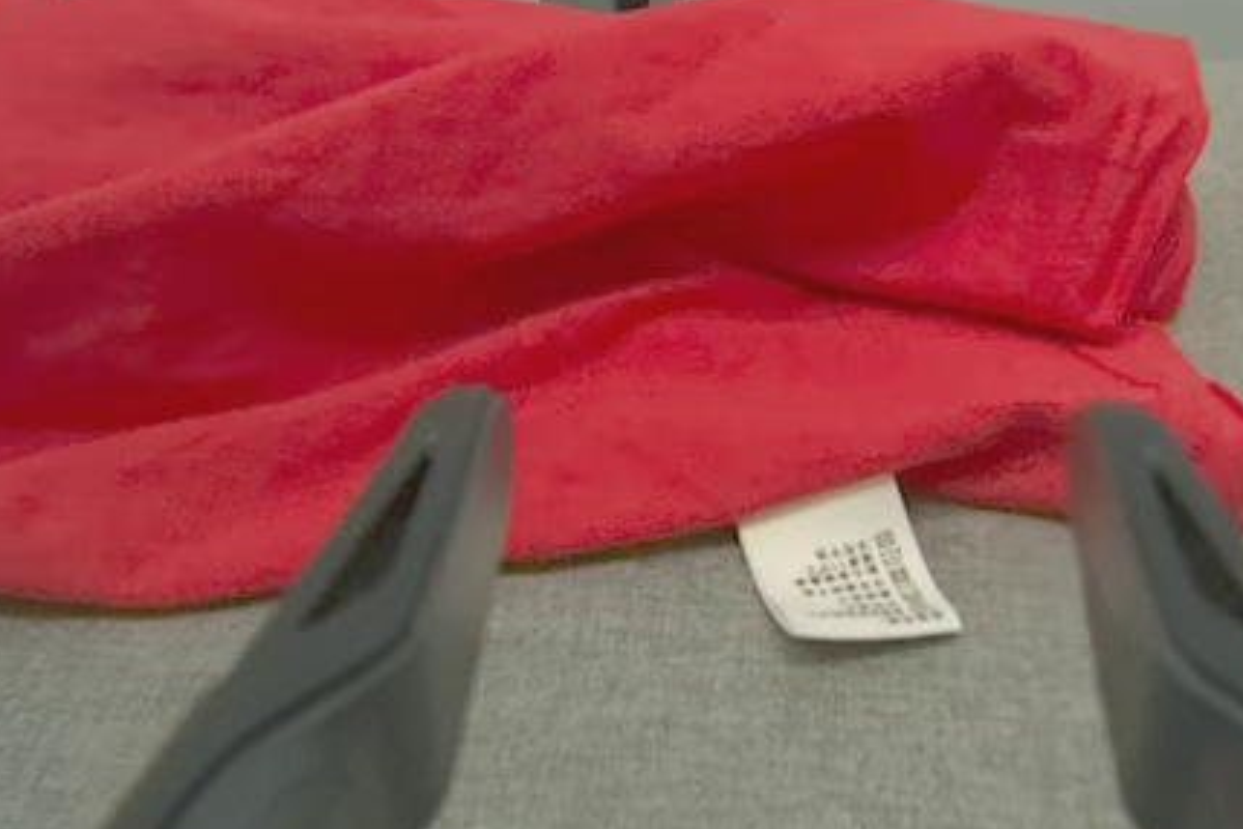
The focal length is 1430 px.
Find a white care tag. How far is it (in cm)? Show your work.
Pixel: (830, 546)
Endpoints: (765, 608), (916, 550)
Apparent size = √((916 − 765)² + (608 − 550)²) = 162 px
Actual size ≈ 2.5 cm
Distance from the camera = focal length × actual size / apparent size = 1430 × 2.5 / 162 = 22.1 cm
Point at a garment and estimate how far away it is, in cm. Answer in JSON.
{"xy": [18, 352], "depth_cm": 22.7}
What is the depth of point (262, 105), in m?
0.241
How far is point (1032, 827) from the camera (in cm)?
17.7
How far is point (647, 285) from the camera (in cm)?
25.2
